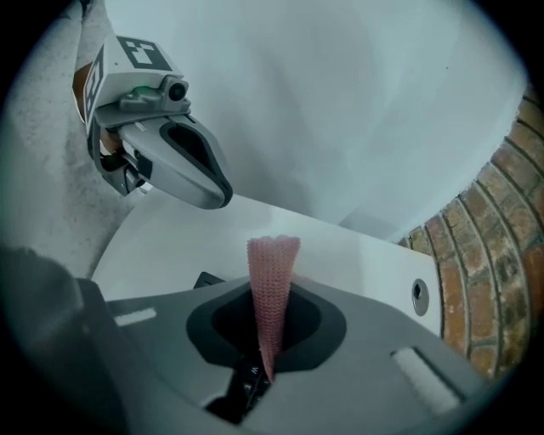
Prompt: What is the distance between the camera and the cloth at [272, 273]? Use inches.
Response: About 2.8in.

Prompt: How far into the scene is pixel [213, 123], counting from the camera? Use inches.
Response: About 12.0in.

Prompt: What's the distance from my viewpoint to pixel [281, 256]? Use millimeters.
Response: About 74mm.

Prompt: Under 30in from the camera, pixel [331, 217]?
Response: Yes.

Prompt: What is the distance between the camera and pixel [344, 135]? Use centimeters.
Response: About 20.7cm.

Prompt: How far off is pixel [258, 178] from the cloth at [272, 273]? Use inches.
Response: About 13.8in.

